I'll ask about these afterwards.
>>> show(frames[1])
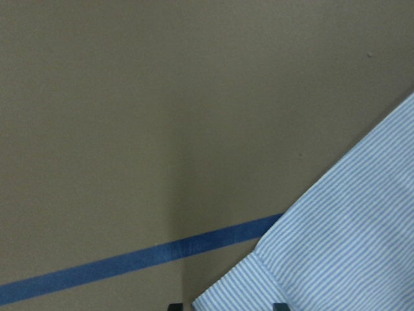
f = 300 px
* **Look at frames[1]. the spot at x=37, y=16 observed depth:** 15 cm
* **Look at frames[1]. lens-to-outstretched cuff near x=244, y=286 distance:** 16 cm
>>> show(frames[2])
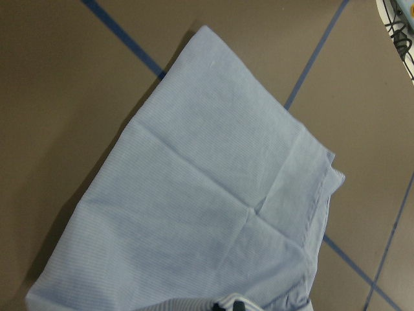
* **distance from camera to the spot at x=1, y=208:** 25 cm
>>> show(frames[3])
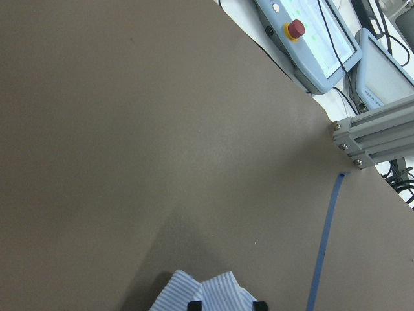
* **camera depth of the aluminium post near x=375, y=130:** 34 cm
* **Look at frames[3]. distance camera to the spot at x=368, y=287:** 35 cm
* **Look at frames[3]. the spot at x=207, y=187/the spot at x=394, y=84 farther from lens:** the spot at x=394, y=84
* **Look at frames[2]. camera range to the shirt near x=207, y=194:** 36 cm
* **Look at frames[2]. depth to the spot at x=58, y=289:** 27 cm
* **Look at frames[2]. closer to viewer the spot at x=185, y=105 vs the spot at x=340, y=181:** the spot at x=185, y=105
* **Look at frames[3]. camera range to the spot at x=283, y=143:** 33 cm
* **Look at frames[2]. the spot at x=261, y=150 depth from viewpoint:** 40 cm
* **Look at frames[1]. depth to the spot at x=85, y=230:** 16 cm
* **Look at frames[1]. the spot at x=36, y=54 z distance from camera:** 15 cm
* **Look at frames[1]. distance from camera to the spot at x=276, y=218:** 17 cm
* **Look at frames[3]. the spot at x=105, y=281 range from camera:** 20 cm
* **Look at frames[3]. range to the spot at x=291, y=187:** 32 cm
